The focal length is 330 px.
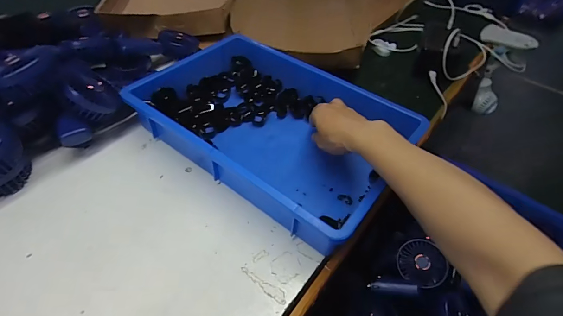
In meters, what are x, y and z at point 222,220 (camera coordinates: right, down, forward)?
(-0.086, 0.090, 0.478)

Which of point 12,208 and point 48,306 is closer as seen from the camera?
point 48,306

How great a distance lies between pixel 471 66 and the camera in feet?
2.835

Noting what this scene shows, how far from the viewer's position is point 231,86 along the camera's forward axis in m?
0.685

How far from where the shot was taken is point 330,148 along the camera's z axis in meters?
0.468

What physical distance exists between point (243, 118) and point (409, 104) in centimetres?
37.8

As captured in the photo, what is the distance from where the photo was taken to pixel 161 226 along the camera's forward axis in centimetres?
46.7

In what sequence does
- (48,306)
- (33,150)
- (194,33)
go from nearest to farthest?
(48,306) → (33,150) → (194,33)

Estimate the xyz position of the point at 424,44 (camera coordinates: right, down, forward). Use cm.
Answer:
(36.3, -28.8, 83.7)

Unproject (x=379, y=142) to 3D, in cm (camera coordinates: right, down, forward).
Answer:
(12.1, -1.9, 40.8)

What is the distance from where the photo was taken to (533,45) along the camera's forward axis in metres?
0.926

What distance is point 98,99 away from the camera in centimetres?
50.6

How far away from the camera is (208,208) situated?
1.609 feet

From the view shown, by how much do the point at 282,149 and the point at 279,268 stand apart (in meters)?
0.218

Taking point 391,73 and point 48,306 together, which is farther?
point 391,73

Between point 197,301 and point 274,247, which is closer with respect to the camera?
point 197,301

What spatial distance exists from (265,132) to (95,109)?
0.910 feet

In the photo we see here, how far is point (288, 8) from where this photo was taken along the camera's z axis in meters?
0.958

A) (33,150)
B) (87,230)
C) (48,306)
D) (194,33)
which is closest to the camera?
(48,306)

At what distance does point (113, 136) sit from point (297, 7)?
0.656 m

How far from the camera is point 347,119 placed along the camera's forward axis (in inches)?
17.94

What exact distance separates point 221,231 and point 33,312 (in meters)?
0.232

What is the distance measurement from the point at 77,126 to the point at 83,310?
0.267 meters
